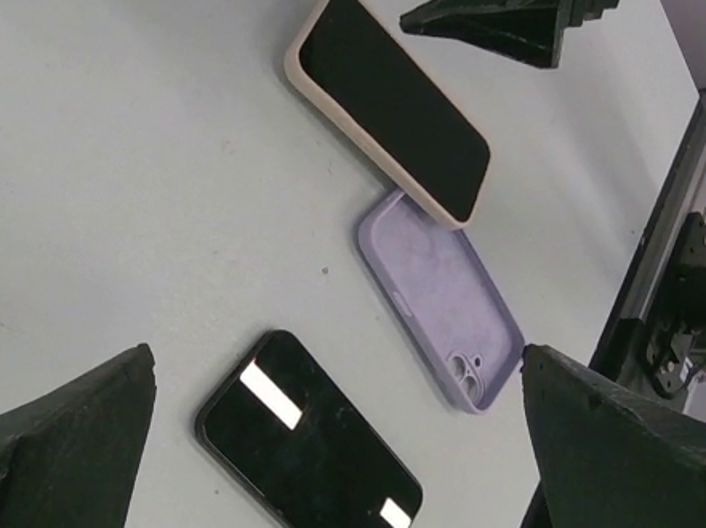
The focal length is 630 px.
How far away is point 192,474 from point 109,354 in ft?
0.226

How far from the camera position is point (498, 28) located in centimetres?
30.3

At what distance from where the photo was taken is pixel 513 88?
47.5 cm

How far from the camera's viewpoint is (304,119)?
344 mm

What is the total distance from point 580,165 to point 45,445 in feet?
1.668

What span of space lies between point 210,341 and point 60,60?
0.139m

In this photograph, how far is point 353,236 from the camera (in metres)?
0.360

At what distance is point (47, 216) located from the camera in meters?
0.254

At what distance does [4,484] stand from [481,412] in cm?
35.8

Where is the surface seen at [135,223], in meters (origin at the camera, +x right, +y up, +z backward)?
(-0.097, 0.018, -0.278)

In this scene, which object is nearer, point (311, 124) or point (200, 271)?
point (200, 271)

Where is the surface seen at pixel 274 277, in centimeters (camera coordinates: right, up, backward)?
(-4.1, -0.7, -32.3)

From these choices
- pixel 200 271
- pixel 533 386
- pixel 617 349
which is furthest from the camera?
pixel 617 349

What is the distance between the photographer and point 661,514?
83 mm

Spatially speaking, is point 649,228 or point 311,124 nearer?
point 311,124

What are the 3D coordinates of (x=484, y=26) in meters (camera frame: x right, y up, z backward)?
(0.063, 0.114, -0.305)

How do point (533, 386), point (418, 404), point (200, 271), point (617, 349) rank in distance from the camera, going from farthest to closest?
point (617, 349)
point (418, 404)
point (200, 271)
point (533, 386)

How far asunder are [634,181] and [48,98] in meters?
0.516

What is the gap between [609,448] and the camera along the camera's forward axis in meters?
0.099

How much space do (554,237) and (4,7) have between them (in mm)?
396

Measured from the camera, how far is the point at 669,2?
0.734 metres

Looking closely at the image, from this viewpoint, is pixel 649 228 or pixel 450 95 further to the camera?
pixel 649 228

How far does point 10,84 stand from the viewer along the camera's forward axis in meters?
0.249
